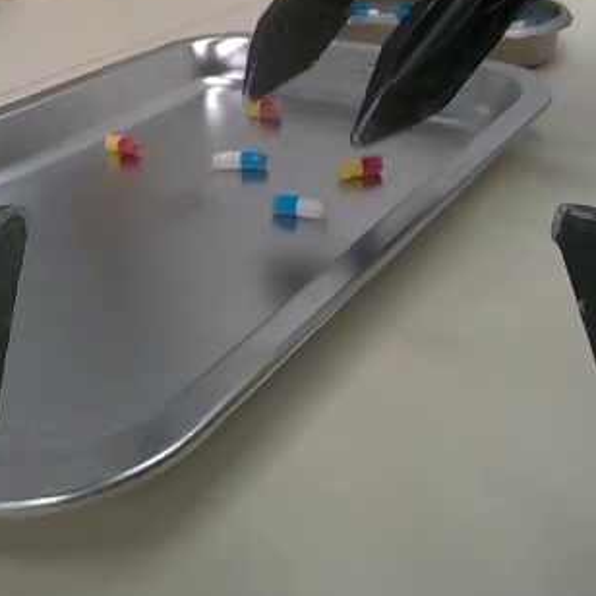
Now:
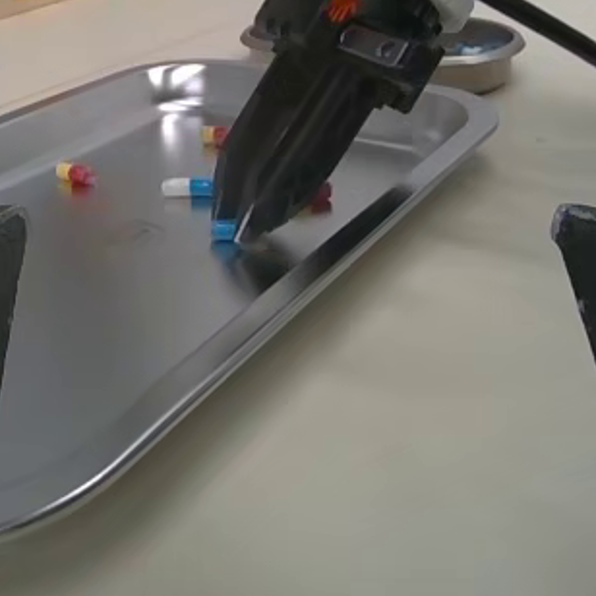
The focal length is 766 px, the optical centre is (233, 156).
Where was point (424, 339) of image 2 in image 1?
[483, 314]
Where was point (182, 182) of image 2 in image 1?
[232, 155]
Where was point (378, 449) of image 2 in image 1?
[443, 421]
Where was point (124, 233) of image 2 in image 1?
[176, 206]
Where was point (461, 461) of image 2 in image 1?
[527, 434]
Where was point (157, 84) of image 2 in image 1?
[201, 56]
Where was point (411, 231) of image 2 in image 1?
[463, 207]
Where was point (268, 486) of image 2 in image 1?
[336, 455]
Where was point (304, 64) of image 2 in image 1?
moved
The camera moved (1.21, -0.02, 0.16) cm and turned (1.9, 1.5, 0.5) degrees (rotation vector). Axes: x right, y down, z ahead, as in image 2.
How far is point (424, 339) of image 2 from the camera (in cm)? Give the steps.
In image 1: (483, 314)
Lens distortion: small
Corrected for the turn = (483, 314) rotated by (-1.9, -1.5, -0.5) degrees = (464, 337)
Shift in x = 464 - 424 = 40 px
Pixels from centre = 464 - 233 = 231 px
Depth = (focal length * move right - pixels from centre * move ahead) / shift = (766 * 1.21 - 231 * 0.16) / 40 = (926.86 - 36.96) / 40 = 889.9 / 40 = 22.2 cm
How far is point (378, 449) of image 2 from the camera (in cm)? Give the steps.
In image 1: (443, 421)
Lens distortion: small
Corrected for the turn = (443, 421) rotated by (-1.9, -1.5, -0.5) degrees = (426, 446)
Shift in x = 426 - 378 = 48 px
Pixels from centre = 426 - 233 = 193 px
Depth = (focal length * move right - pixels from centre * move ahead) / shift = (766 * 1.21 - 193 * 0.16) / 48 = (926.86 - 30.88) / 48 = 895.98 / 48 = 18.7 cm
